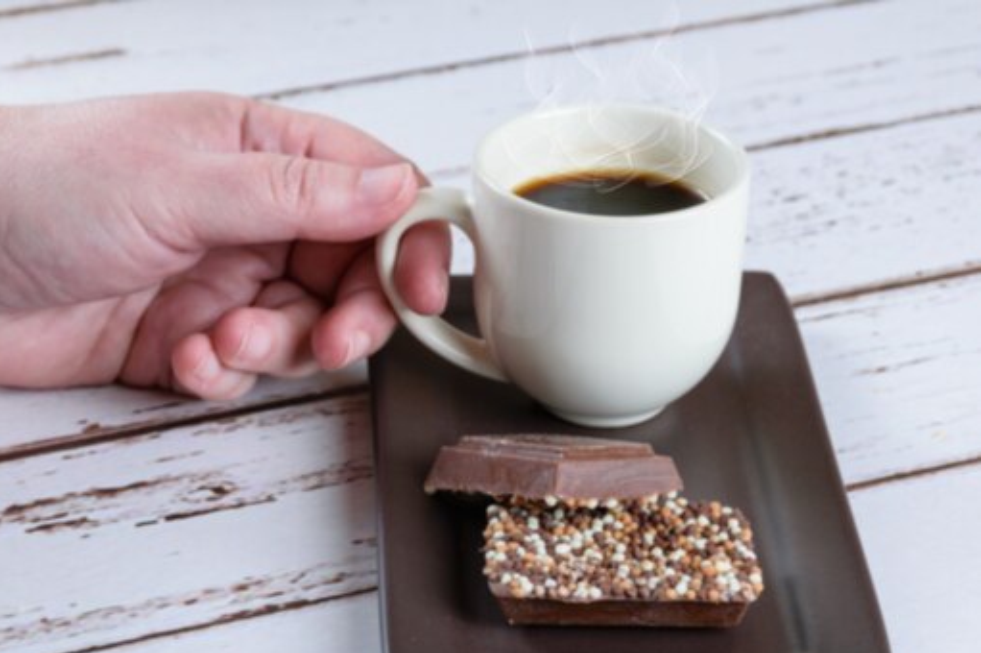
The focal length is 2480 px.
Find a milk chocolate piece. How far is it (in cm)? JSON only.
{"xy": [551, 467], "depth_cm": 62.1}
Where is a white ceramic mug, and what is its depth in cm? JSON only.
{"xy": [592, 267], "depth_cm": 64.8}
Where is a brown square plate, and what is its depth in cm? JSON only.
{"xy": [713, 458], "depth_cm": 67.3}
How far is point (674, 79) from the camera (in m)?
0.918
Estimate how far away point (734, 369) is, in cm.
70.9
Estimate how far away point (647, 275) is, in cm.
64.8
